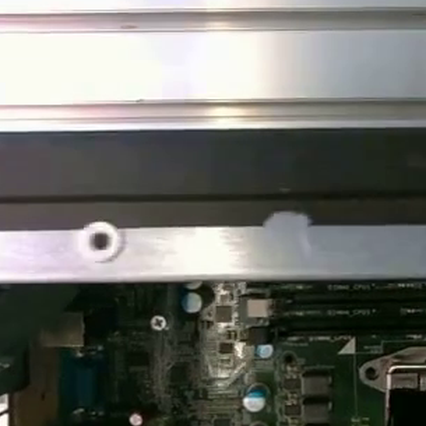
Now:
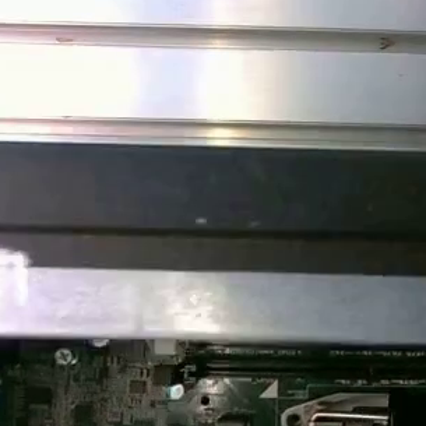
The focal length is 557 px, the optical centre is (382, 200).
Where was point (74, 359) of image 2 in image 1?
[168, 325]
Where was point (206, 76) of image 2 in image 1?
[266, 57]
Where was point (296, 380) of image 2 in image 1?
[371, 337]
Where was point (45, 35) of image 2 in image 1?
[111, 23]
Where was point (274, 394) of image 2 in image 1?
[352, 350]
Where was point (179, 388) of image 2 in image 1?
[268, 348]
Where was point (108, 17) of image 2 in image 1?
[170, 3]
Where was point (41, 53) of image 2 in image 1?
[109, 41]
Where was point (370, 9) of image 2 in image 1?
out of view
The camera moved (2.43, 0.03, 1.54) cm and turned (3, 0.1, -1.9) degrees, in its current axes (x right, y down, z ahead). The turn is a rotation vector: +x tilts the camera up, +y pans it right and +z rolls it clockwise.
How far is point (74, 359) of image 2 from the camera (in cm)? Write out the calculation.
In image 1: (168, 325)
Lens distortion: small
Without the rotation = (168, 325) rotated by (-3, -0.1, 1.9) degrees = (160, 349)
Disparity in x = 160 - 74 = 86 px
Pixels from centre = 160 - 382 = -222 px
Depth = (focal length · move right - pixels from centre · move ahead) / disparity = (557 · 2.43 - (-222) · 1.54) / 86 = (1353.51 - (-341.88)) / 86 = 1695.39 / 86 = 19.7 cm
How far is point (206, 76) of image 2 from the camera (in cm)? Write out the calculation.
In image 1: (266, 57)
Lens distortion: small
Without the rotation = (266, 57) rotated by (-3, -0.1, 1.9) degrees = (271, 84)
Disparity in x = 271 - 206 = 65 px
Pixels from centre = 271 - 382 = -111 px
Depth = (focal length · move right - pixels from centre · move ahead) / disparity = (557 · 2.43 - (-111) · 1.54) / 65 = (1353.51 - (-170.94)) / 65 = 1524.45 / 65 = 23.5 cm
